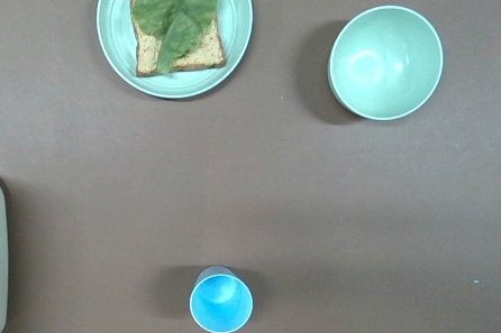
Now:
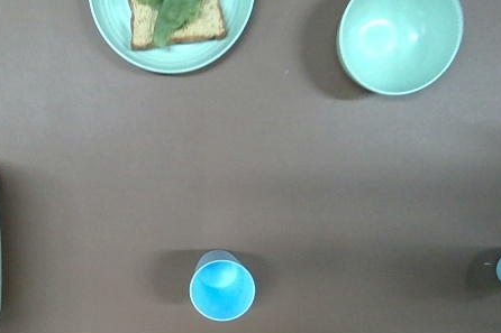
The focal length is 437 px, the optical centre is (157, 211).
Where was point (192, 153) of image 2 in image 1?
[193, 173]
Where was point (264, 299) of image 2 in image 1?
[261, 313]
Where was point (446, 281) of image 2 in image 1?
[436, 298]
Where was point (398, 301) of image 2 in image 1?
[390, 317]
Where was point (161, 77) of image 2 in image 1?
[163, 102]
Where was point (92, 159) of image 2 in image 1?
[98, 178]
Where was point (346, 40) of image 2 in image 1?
[336, 70]
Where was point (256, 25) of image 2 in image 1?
[253, 54]
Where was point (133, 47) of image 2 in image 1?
[138, 74]
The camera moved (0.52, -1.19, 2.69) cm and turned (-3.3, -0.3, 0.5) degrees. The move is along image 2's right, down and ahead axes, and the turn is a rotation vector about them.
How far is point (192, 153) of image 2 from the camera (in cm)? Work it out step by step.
In image 1: (193, 173)
Lens distortion: small
With the camera's turn undone = (193, 173) rotated by (3.3, 0.3, -0.5) degrees = (195, 147)
Parallax in y = 147 - 153 = -6 px, too small to triangulate
Estimated depth ~ 56.8 cm
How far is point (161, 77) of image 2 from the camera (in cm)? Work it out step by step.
In image 1: (163, 102)
Lens distortion: small
With the camera's turn undone = (163, 102) rotated by (3.3, 0.3, -0.5) degrees = (164, 75)
Parallax in x = 164 - 161 = 3 px, too small to triangulate
Estimated depth ~ 55.2 cm
